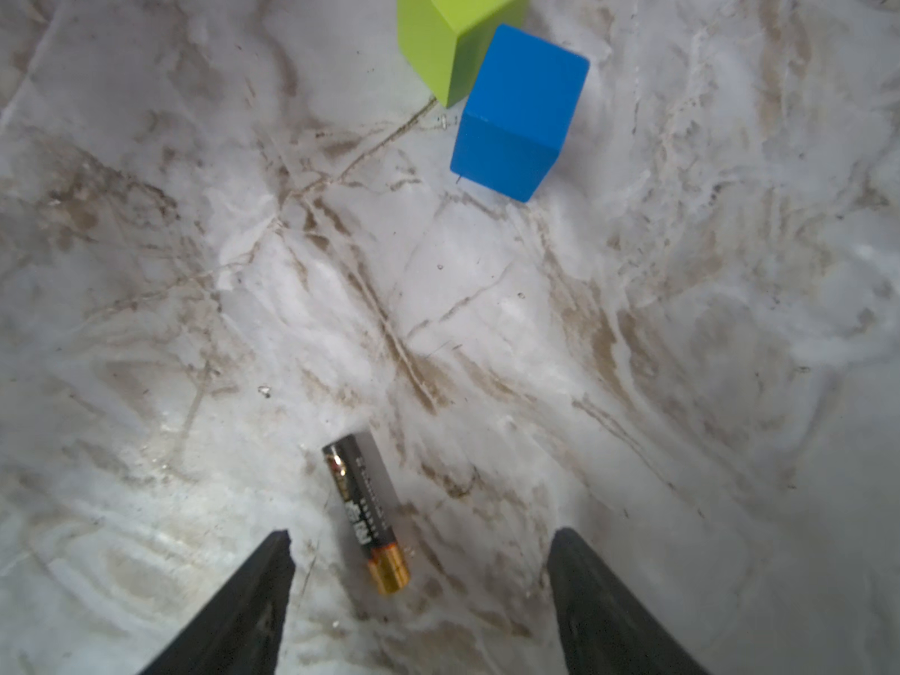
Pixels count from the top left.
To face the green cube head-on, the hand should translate 0.008 m to the right and 0.110 m up.
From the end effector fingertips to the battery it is 0.022 m.
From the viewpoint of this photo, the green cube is 0.118 m away.
